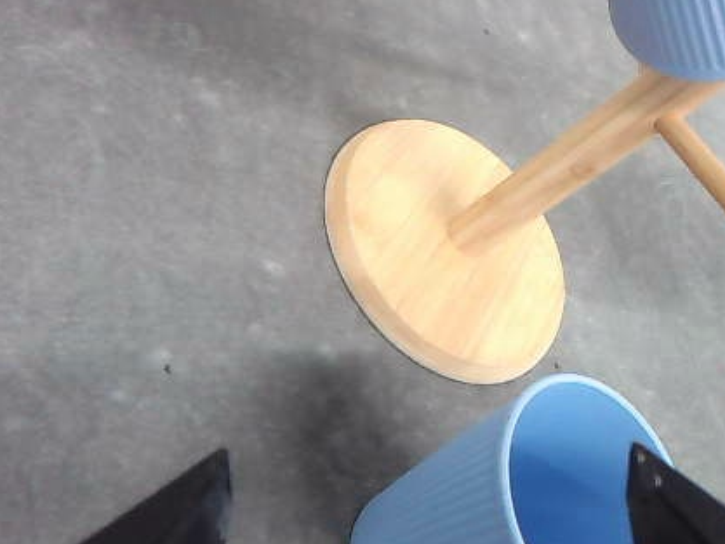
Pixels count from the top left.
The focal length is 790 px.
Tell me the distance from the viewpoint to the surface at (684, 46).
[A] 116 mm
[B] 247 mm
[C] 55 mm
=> [B]
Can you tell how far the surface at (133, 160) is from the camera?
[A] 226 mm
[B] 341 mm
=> [B]
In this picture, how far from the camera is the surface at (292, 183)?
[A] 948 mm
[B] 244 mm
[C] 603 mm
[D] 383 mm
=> [D]
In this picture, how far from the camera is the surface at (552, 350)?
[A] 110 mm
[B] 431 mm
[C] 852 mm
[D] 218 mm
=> [B]
